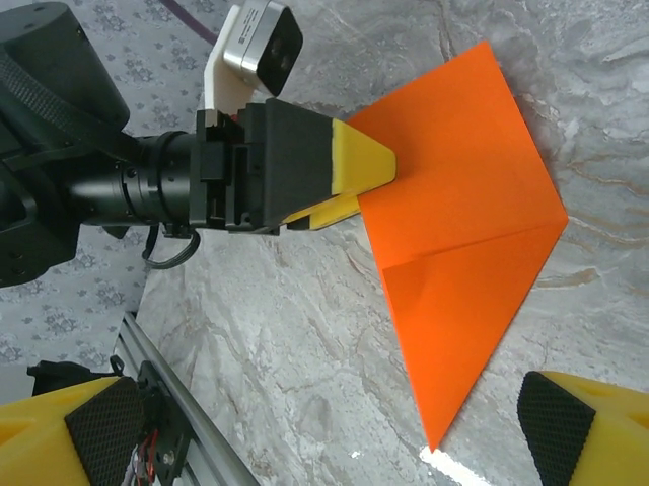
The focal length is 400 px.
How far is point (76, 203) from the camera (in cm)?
23.3
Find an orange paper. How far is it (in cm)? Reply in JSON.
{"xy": [464, 228], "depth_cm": 19.5}
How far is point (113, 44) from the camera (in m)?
0.67
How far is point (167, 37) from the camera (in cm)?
72.2
